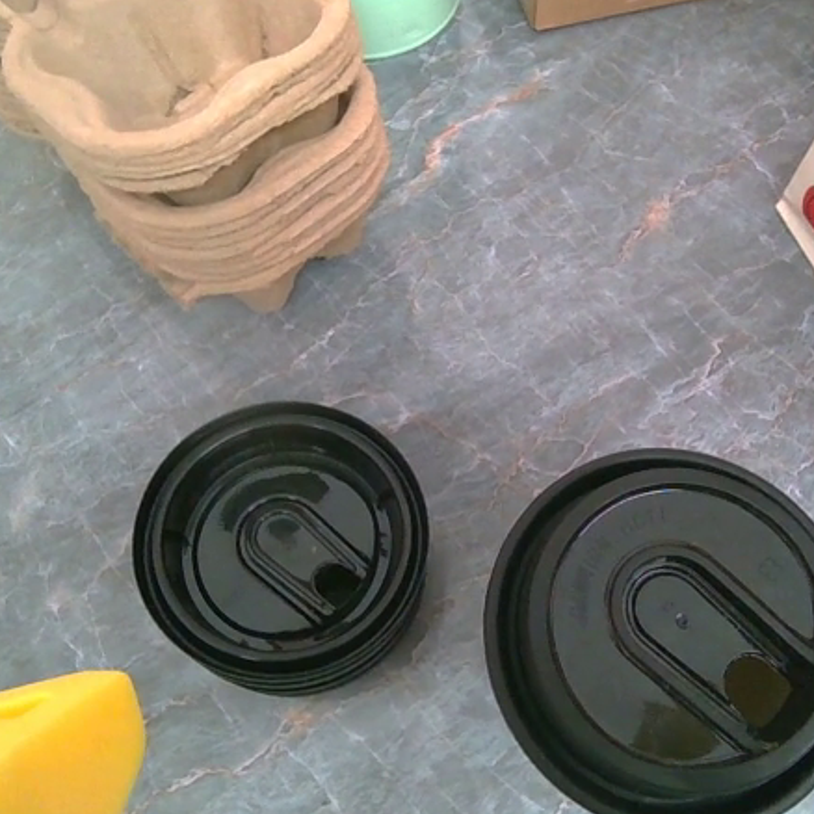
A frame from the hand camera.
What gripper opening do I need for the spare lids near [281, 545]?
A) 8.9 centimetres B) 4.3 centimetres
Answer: A
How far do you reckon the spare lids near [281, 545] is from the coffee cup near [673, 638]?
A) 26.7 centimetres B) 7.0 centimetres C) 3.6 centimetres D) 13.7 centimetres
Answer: D
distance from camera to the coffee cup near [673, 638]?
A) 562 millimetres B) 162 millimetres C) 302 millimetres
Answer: B
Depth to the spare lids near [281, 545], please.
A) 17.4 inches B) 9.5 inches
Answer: B
